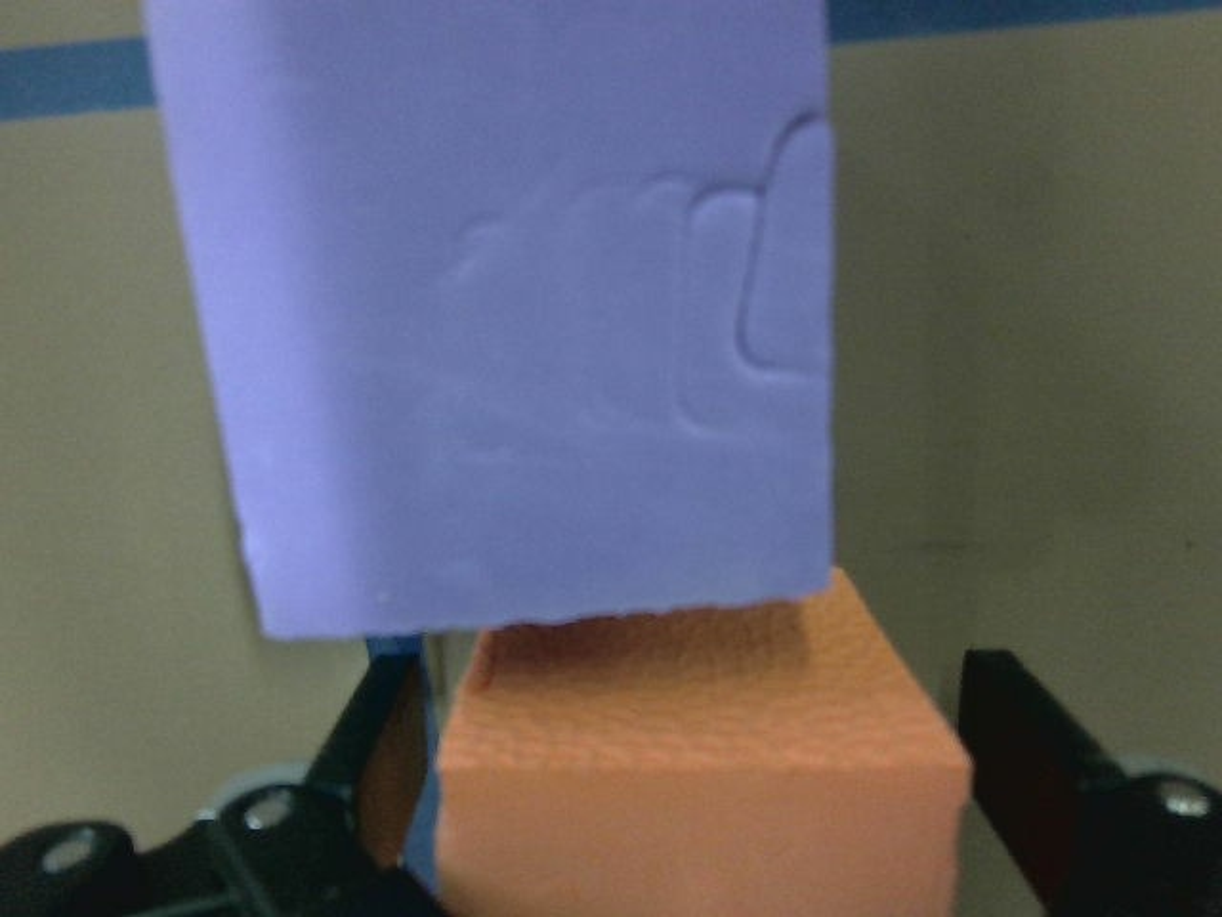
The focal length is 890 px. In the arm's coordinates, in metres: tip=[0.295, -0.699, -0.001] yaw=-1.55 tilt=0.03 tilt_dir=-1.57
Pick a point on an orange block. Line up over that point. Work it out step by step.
Orange block: at (697, 763)
Going straight down, the gripper lands at: (691, 672)
Error right in the image ≈ -0.004 m
Error up in the image ≈ 0.018 m (measured in the arm's xy plane; from this camera angle, the point appears below the landing spot)
Image right, in the arm's axes = (cos(yaw), sin(yaw)) = (cos(-1.55), sin(-1.55)) = (0.021, -1.000)
Image up, in the arm's axes = (-sin(yaw), cos(yaw)) = (1.000, 0.021)
Move = error right × image right + error up × image up = -0.004 × (0.021, -1.000) + 0.018 × (1.000, 0.021) = (0.018, 0.004) m
Goal = tip + move = (0.295, -0.699) + (0.018, 0.004) = (0.313, -0.695) m
Distance to move = √(0.018² + 0.004²) = 0.018 m
Already lined up (within 0.02 m)? 0.018 < 0.02, so yes
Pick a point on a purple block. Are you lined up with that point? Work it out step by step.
Purple block: at (516, 306)
Going straight down, the gripper lands at: (691, 672)
Error right in the image ≈ -0.021 m
Error up in the image ≈ 0.067 m
Image right, in the arm's axes = (cos(yaw), sin(yaw)) = (cos(-1.55), sin(-1.55)) = (0.021, -1.000)
Image up, in the arm's axes = (-sin(yaw), cos(yaw)) = (1.000, 0.021)
Move = error right × image right + error up × image up = -0.021 × (0.021, -1.000) + 0.067 × (1.000, 0.021) = (0.067, 0.022) m
Goal = tip + move = (0.295, -0.699) + (0.067, 0.022) = (0.362, -0.677) m
Distance to move = √(0.067² + 0.022²) = 0.071 m
Lined up (within 0.02 m)? 0.071 ≥ 0.02, so no
